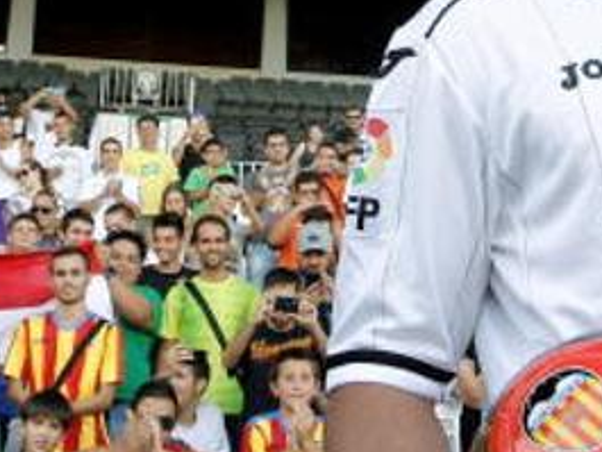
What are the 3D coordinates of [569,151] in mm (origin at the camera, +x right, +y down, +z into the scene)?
(281, -80, 1337)

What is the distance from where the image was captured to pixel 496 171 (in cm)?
138

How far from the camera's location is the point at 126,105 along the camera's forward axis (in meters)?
18.1

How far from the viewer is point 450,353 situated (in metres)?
1.35

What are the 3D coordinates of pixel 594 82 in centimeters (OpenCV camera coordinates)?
(31, -16, 137)

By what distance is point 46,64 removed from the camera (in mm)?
20544

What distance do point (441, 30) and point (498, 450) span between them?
500mm

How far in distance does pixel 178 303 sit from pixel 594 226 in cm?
601

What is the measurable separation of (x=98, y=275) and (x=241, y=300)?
33.8 inches

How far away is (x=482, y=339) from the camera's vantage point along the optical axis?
1452mm

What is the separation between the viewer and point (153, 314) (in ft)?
23.5

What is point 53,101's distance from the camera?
12.9 m

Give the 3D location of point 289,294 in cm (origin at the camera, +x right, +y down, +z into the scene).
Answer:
(-7, 39, 713)

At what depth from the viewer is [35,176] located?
33.7 feet

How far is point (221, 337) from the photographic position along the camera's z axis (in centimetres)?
714

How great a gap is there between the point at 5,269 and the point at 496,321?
21.5 ft

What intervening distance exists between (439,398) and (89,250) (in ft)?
23.0
